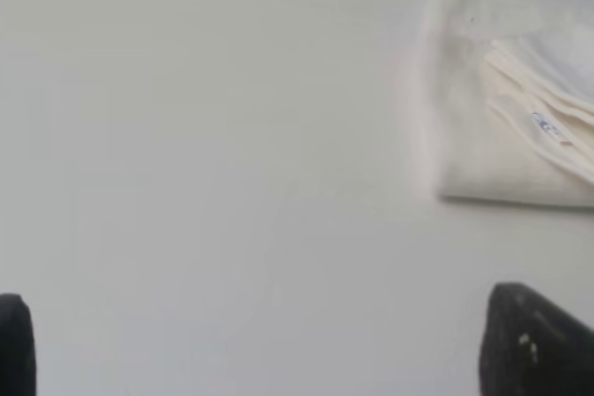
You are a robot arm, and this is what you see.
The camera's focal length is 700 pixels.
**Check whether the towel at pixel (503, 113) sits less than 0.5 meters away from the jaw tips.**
yep

